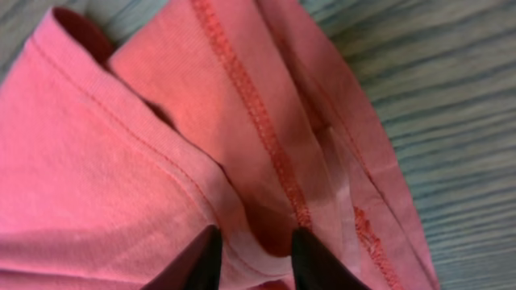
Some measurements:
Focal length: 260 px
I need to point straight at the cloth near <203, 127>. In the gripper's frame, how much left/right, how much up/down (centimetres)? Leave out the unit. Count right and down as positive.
(-2.1, -3.3)
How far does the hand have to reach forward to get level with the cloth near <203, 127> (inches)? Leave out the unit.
1.0
